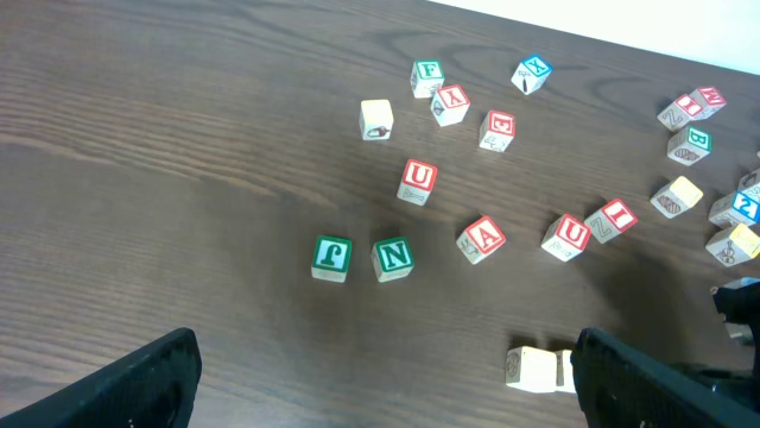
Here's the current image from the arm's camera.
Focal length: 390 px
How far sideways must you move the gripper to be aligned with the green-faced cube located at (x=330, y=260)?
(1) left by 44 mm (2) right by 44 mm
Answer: 1
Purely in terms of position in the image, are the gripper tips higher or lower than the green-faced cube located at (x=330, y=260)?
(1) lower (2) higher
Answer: 1
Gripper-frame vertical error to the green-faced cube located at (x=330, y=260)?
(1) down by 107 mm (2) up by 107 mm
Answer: 1
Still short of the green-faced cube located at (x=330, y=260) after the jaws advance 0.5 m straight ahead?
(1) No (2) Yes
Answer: 1
